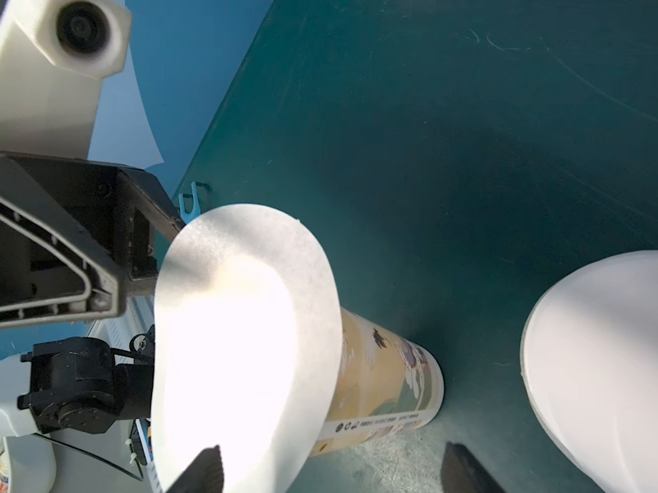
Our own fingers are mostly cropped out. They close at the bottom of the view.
Question: Is the gripper's aim off the cup at (389, 391) by no more than 33 mm? Answer yes or no.
Answer: No.

Question: find the forward offset of the cup at (389, 391) from the fingertips along the gripper's pointing direction
I need it in mm. Leave out the unit.
Answer: 71

